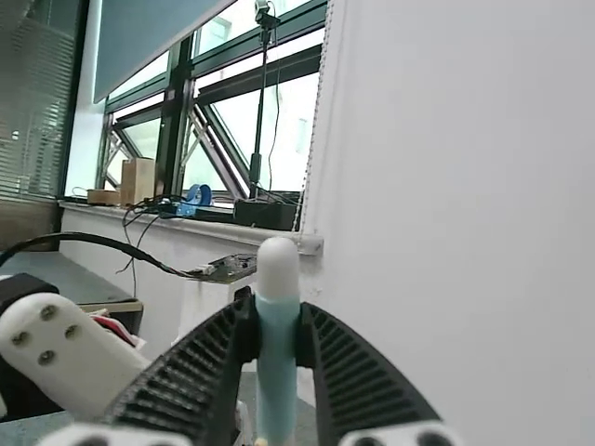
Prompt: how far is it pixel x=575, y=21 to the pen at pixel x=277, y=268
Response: roughly 50.8 centimetres

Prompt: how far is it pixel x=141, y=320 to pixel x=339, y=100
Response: roughly 82.3 centimetres

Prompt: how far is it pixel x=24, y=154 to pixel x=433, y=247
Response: roughly 204.9 centimetres

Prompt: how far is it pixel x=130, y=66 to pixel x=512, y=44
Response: roughly 141.1 centimetres

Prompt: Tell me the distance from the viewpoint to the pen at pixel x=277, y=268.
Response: roughly 11.9 centimetres

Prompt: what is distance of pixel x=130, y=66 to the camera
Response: roughly 153.8 centimetres

